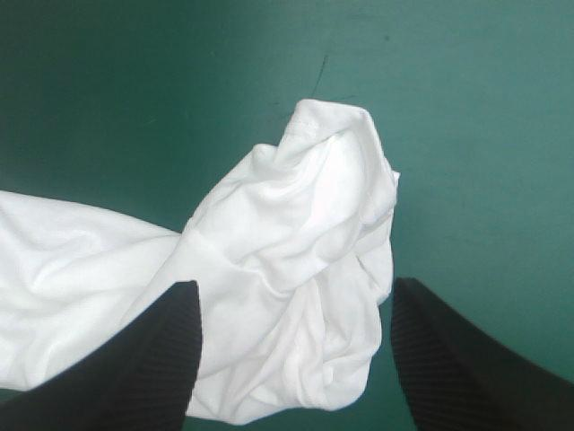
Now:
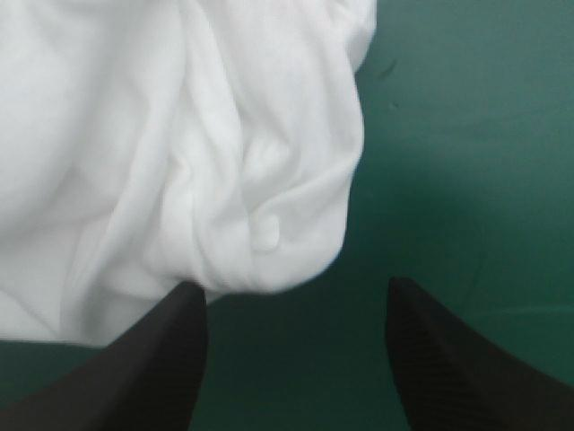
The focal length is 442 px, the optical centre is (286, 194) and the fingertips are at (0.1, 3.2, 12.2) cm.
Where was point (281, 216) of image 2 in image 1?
[335, 368]
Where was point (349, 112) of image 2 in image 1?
[375, 327]
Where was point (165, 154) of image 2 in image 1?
[291, 341]
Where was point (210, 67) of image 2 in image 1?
[315, 304]
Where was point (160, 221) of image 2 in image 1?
[283, 369]
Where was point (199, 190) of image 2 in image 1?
[302, 356]
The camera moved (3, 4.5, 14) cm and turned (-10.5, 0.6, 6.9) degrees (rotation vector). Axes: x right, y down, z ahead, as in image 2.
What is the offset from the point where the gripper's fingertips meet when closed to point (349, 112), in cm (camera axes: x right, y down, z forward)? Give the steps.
Match in image 1: (375, 327)
Lens distortion: small
Corrected for the turn = (375, 327) rotated by (10.5, -0.6, -6.9) degrees = (377, 232)
Disparity in y = 232 - 112 = 120 px
Pixels from centre = 232 - 194 = 38 px
Depth = (focal length * move down - pixels from centre * move ahead) / disparity = (442 * 4.5 - 38 * 14) / 120 = (1989 - 532) / 120 = 1457 / 120 = 12.1 cm
Right of the camera = (x - centre x) * depth / focal length = (349 - 286) * 12.1 / 442 = 1.7 cm
Down from the camera = (y - centre y) * depth / focal length = (112 - 194) * 12.1 / 442 = -2.2 cm
Offset = (right, down, depth) - fingertips = (1.7, -2.2, 12.1) - (0.1, 3.2, 12.2) = (1.6, -5.4, -0.1) cm
Between the fingers? no
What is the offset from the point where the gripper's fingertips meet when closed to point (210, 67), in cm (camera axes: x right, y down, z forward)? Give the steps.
Match in image 1: (315, 304)
Lens distortion: small
Corrected for the turn = (315, 304) rotated by (10.5, -0.6, -6.9) degrees = (317, 217)
Disparity in y = 217 - 67 = 150 px
Pixels from centre = 217 - 194 = 23 px
Depth = (focal length * move down - pixels from centre * move ahead) / disparity = (442 * 4.5 - 23 * 14) / 150 = (1989 - 322) / 150 = 1667 / 150 = 11.1 cm
Right of the camera = (x - centre x) * depth / focal length = (210 - 286) * 11.1 / 442 = -1.9 cm
Down from the camera = (y - centre y) * depth / focal length = (67 - 194) * 11.1 / 442 = -3.2 cm
Offset = (right, down, depth) - fingertips = (-1.9, -3.2, 11.1) - (0.1, 3.2, 12.2) = (-2.0, -6.4, -1.1) cm
Between the fingers? no
